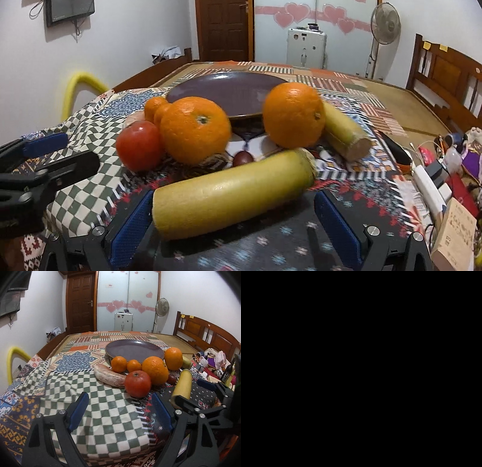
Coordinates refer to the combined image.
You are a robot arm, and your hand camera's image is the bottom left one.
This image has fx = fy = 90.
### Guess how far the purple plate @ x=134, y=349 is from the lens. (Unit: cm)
32.4 cm

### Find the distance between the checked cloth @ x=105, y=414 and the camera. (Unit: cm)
13.4 cm

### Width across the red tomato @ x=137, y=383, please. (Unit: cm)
4.6 cm

